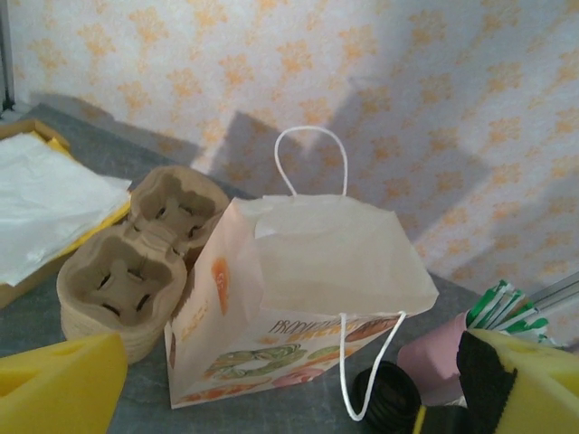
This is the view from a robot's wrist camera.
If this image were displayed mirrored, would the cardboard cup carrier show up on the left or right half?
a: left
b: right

b

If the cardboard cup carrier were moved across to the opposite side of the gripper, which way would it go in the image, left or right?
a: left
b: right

b

